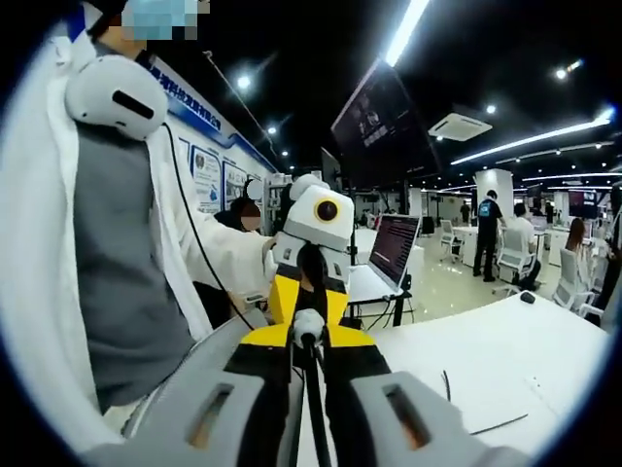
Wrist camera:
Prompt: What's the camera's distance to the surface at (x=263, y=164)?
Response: 399.2 centimeters

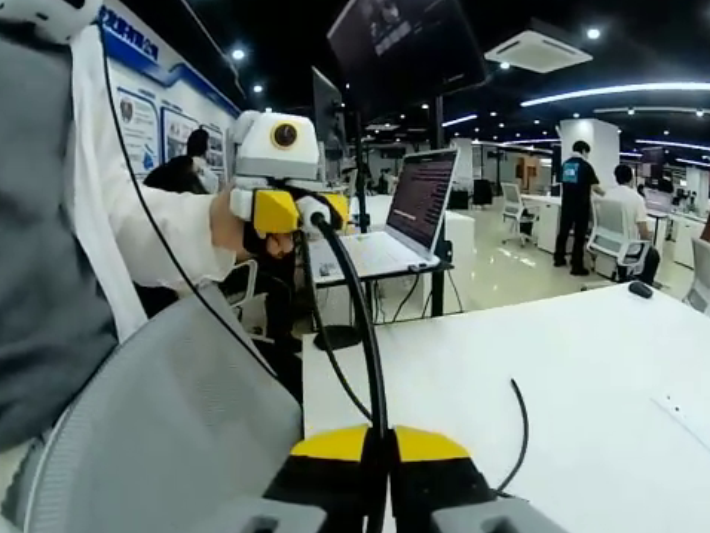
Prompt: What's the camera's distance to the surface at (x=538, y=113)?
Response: 463.1 centimeters

